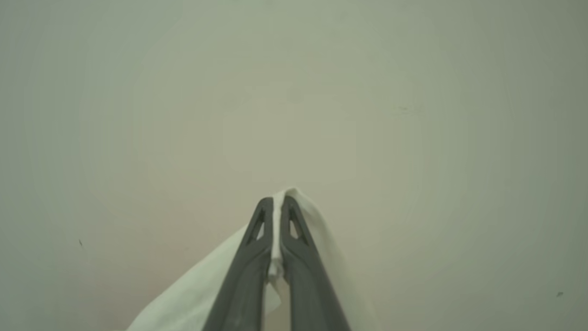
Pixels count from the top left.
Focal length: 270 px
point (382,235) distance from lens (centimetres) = 28
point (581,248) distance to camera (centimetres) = 24
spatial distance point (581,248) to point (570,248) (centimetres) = 1
